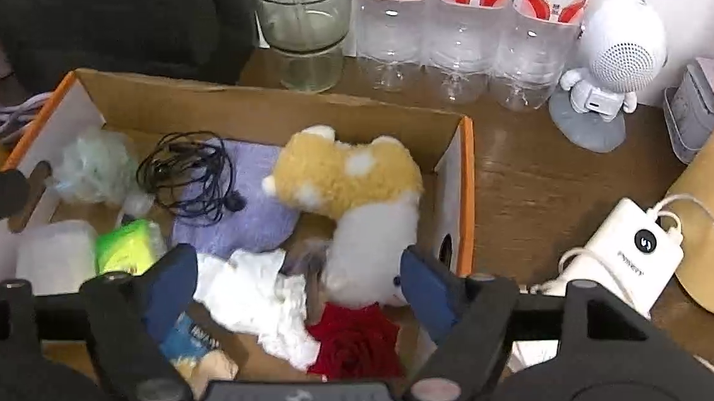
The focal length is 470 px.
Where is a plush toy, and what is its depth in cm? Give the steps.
Location: (368, 187)
Opposite edges: (325, 292), (350, 144)
Apparent span = √((350 - 325)² + (292 - 144)²) = 150 px
Actual span ≈ 10.0 cm
Depth = focal length · actual span / apparent span = 470 · 10.0 / 150 = 31.3 cm
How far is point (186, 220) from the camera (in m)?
0.340
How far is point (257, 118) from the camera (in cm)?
35.9
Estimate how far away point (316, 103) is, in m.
0.333
